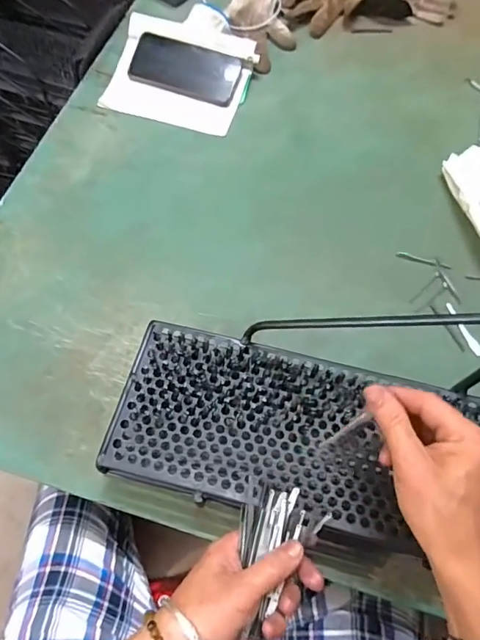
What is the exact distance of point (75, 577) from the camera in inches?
18.69

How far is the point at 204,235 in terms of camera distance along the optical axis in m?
0.595

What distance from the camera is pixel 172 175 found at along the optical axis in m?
0.634

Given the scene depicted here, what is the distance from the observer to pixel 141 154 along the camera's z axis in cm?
64.5

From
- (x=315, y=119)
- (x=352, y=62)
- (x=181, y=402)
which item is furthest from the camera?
(x=352, y=62)

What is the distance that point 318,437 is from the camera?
0.404 meters

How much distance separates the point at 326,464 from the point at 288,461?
0.110 feet

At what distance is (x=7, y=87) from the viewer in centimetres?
105.7

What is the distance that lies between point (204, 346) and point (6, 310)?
0.244 meters

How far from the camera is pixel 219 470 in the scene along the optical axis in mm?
388

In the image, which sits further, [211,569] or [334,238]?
[334,238]

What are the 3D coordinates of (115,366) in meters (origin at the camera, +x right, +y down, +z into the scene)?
(-0.136, 0.051, 0.498)

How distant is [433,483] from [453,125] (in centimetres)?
57.8

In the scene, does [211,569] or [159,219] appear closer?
[211,569]

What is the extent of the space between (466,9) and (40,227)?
79.5 cm

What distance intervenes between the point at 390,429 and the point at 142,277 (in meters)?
0.357

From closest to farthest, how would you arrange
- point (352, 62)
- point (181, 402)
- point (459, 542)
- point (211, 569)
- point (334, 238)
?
point (459, 542) < point (211, 569) < point (181, 402) < point (334, 238) < point (352, 62)

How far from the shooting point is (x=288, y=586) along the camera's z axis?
341mm

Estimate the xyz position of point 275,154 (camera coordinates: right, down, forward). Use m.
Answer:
(0.050, -0.231, 0.639)

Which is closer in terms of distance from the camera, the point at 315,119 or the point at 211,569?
the point at 211,569

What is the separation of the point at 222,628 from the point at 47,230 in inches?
19.17

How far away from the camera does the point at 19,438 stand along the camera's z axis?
1.543 ft

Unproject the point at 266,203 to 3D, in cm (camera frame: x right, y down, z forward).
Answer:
(3.5, -15.5, 60.9)
